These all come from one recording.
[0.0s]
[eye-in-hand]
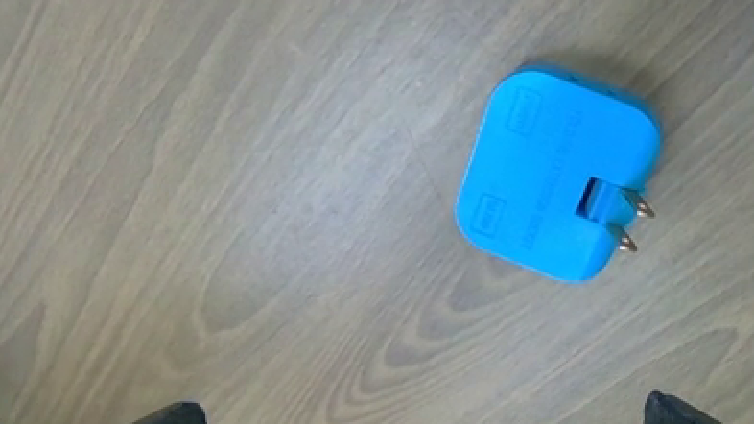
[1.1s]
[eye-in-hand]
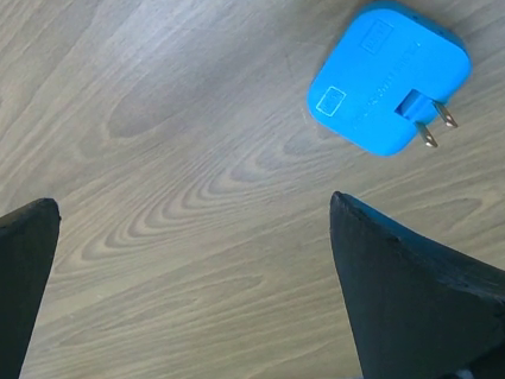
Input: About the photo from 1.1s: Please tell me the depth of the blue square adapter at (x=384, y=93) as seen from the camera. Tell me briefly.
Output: Somewhere near 8.4 inches.
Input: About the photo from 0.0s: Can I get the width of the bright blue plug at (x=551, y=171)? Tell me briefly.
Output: Something like 2.4 inches.
